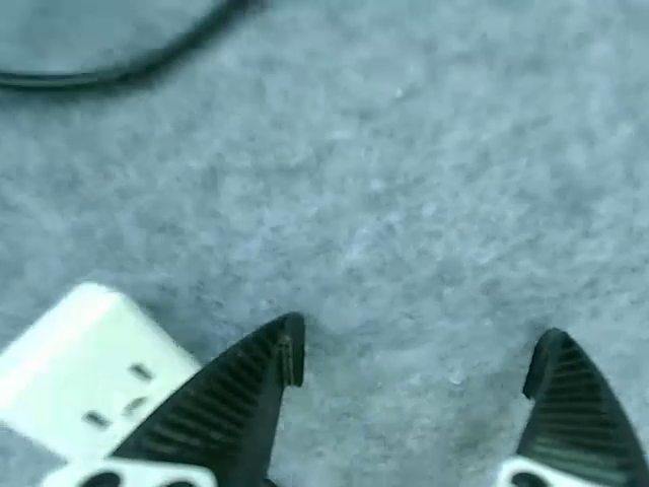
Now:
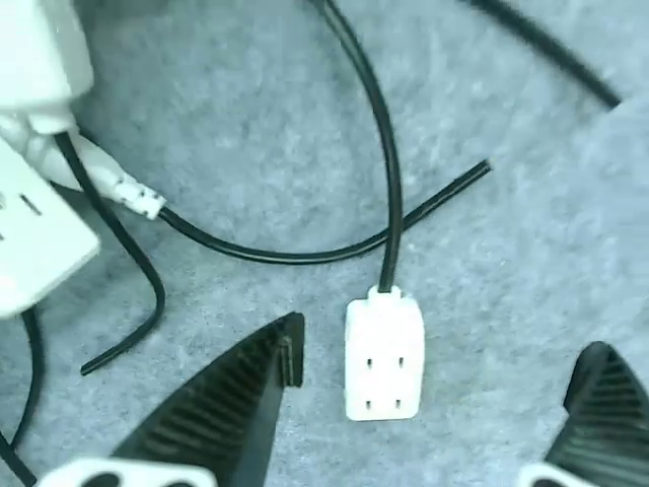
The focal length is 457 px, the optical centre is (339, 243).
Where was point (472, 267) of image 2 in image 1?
[309, 143]
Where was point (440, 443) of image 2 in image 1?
[306, 452]
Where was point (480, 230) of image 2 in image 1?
[312, 73]
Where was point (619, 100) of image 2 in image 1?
out of view
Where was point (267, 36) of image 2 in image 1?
out of view
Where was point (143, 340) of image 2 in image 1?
out of view
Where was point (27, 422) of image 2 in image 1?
out of view
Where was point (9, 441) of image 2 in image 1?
out of view
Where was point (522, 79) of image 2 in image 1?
out of view
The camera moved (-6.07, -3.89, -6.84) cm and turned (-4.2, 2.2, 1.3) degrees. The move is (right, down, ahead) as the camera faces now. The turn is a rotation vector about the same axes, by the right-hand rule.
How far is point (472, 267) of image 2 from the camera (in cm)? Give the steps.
Match in image 1: (309, 143)
Lens distortion: small
Without the rotation = (309, 143) rotated by (4.2, -2.2, -1.3) degrees = (288, 108)
Parallax in x = 288 - 472 = -184 px
Pixels from centre = 288 - 339 = -51 px
Depth = (focal length * move right - pixels from centre * move ahead) / parallax = (457 * (-6.07) - (-51) * (-6.84)) / (-184) = (-2773.99 - 348.84) / (-184) = -3122.83 / (-184) = 17.0 cm
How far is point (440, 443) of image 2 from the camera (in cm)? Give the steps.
Match in image 1: (306, 452)
Lens distortion: small
Without the rotation = (306, 452) rotated by (4.2, -2.2, -1.3) degrees = (294, 414)
Parallax in x = 294 - 440 = -146 px
Pixels from centre = 294 - 339 = -45 px
Depth = (focal length * move right - pixels from centre * move ahead) / parallax = (457 * (-6.07) - (-45) * (-6.84)) / (-146) = (-2773.99 - 307.8) / (-146) = -3081.79 / (-146) = 21.1 cm
